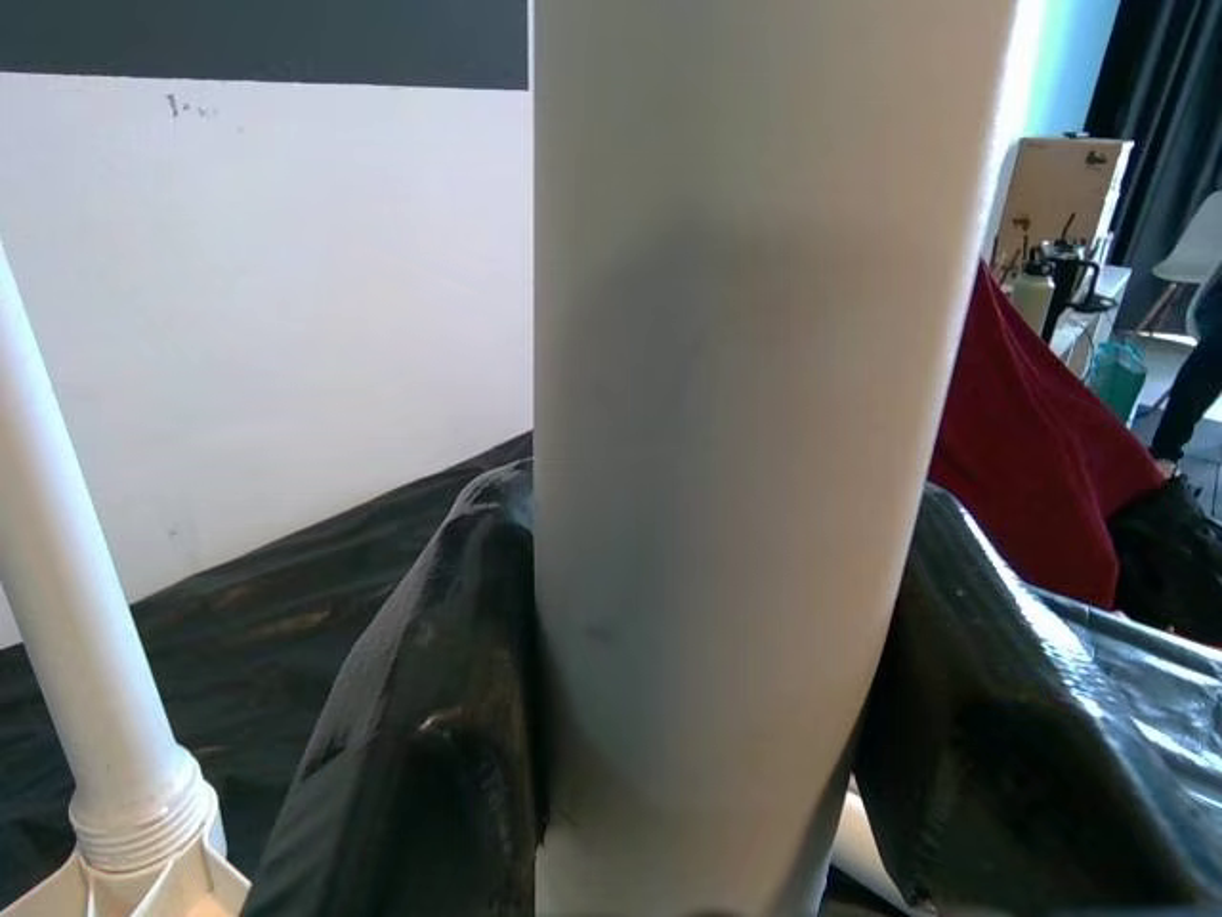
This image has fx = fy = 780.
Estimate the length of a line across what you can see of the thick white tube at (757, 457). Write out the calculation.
Actual size ~ 3.1 cm
Opposite edges: (537, 457), (928, 457)
Size in pixels = 928 - 537 = 391 px
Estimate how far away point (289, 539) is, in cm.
77.3
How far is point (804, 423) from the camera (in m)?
0.054
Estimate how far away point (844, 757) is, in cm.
6.9
